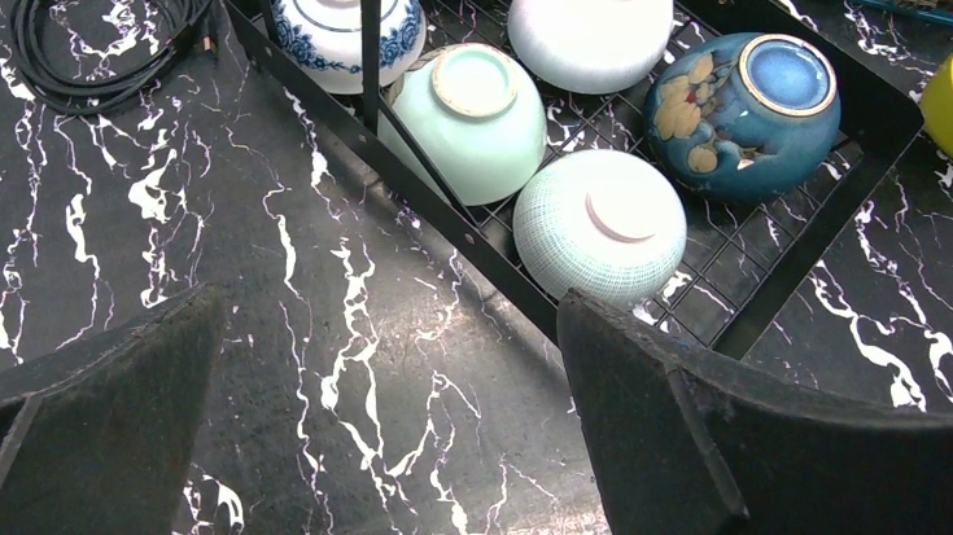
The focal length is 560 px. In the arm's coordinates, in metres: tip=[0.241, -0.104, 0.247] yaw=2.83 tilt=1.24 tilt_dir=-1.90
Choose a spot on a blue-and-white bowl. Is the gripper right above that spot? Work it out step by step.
Blue-and-white bowl: pixel (318, 9)
Where the gripper would land: (380, 382)
Offset right in the image ≈ -0.045 m
Offset up in the image ≈ 0.235 m
Image right, in the arm's axes = (cos(yaw), sin(yaw)) = (cos(2.83), sin(2.83)) = (-0.952, 0.307)
Image up, in the arm's axes = (-sin(yaw), cos(yaw)) = (-0.307, -0.952)
Move = offset right × image right + offset up × image up = -0.045 × (-0.952, 0.307) + 0.235 × (-0.307, -0.952) = (-0.029, -0.238) m
Target = tip + move = (0.241, -0.104) + (-0.029, -0.238) = (0.212, -0.342) m
Distance to move = √((-0.029)² + (-0.238)²) = 0.240 m
Lined up (within 0.02 m)? 0.240 ≥ 0.02, so no
